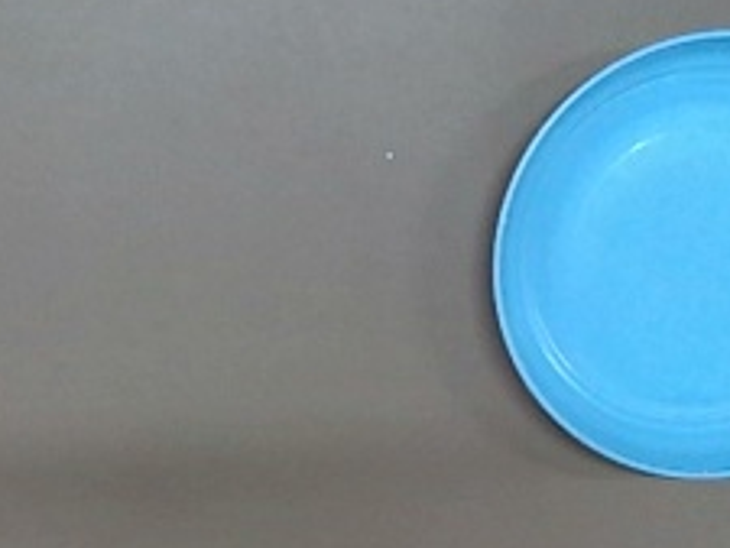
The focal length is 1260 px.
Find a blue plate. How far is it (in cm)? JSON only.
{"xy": [718, 225], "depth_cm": 56.6}
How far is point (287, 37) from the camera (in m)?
0.557
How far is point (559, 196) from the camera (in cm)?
56.2
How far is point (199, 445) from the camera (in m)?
0.591
